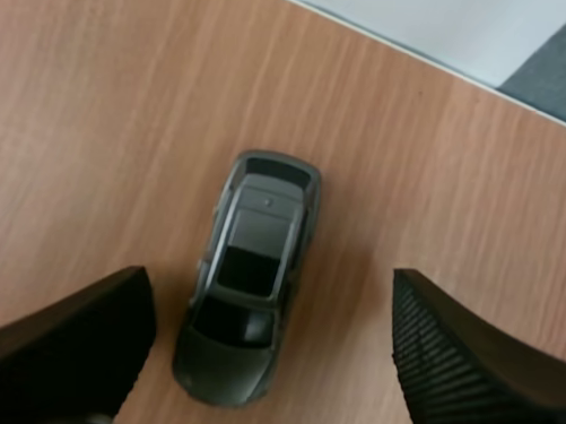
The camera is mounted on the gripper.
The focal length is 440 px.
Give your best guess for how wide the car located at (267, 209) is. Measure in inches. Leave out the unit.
1.0
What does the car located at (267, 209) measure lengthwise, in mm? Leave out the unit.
67
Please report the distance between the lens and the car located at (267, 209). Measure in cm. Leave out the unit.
11.0
